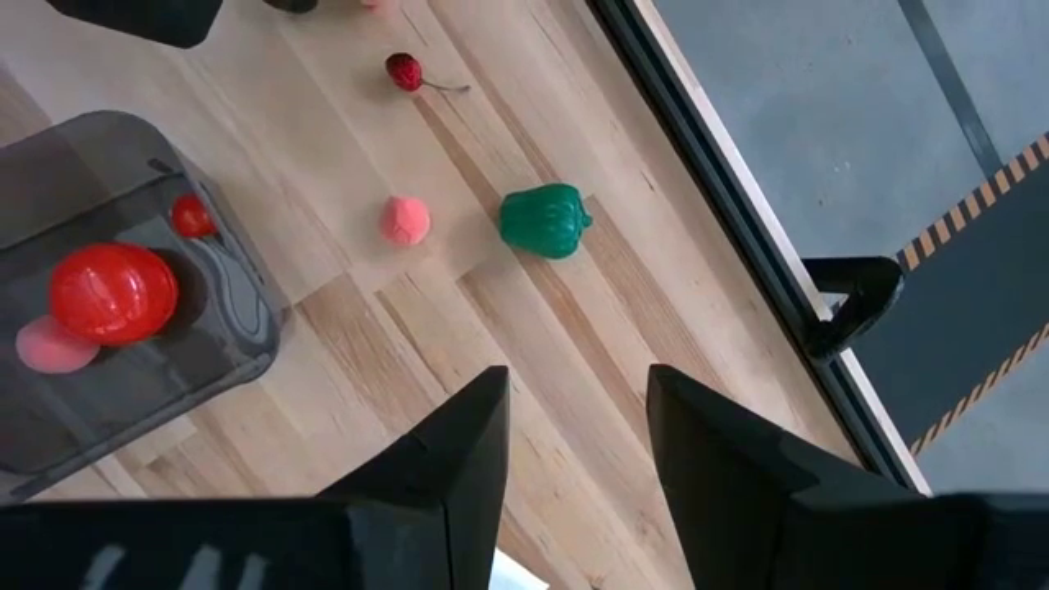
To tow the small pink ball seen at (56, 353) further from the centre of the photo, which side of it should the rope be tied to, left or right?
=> Left.
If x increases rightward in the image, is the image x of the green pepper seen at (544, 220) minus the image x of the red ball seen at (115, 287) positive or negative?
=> Positive.
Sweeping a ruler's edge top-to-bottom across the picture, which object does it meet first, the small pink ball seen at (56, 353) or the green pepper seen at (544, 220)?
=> The green pepper.
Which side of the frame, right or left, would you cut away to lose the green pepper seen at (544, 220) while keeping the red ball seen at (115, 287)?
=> Right.
